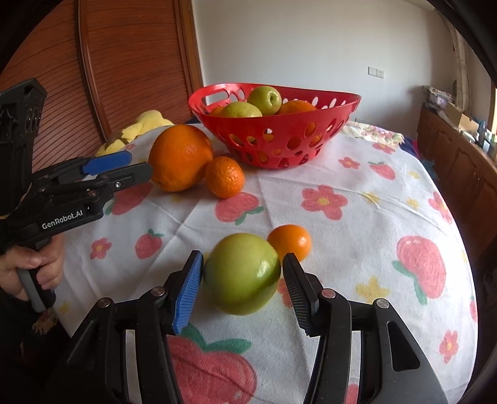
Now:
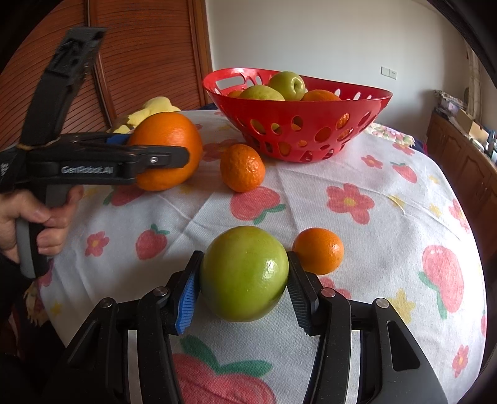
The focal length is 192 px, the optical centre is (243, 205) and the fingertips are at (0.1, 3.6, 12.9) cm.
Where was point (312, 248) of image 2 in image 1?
[281, 241]
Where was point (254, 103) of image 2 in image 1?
[232, 120]
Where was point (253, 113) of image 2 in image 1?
[231, 129]
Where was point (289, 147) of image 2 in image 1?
[266, 156]
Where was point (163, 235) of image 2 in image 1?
[159, 238]
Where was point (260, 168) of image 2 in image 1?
[239, 176]
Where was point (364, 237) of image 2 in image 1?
[336, 231]
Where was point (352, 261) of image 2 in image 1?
[323, 253]
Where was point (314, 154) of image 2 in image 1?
[290, 160]
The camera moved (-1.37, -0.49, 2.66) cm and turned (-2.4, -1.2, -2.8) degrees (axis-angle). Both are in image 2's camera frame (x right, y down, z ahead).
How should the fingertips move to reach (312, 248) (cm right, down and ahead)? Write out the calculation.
Match in image 1: (281, 241)
Lens distortion: too large to triangulate
Depth by eye ≈ 11.1 cm
Right of the camera ≈ 4.3 cm
Down from the camera ≈ 2.7 cm
Offset = (right, down, depth) - fingertips = (4.3, 2.7, 11.1) - (0.1, 3.6, 12.9) = (4.2, -0.9, -1.8) cm
Between the fingers? maybe
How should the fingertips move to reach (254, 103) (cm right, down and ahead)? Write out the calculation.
Match in image 1: (232, 120)
Lens distortion: too large to triangulate
Depth by eye ≈ 14.4 cm
Right of the camera ≈ 1.0 cm
Down from the camera ≈ -8.5 cm
Offset = (right, down, depth) - fingertips = (1.0, -8.5, 14.4) - (0.1, 3.6, 12.9) = (0.9, -12.1, 1.5) cm
Between the fingers? no
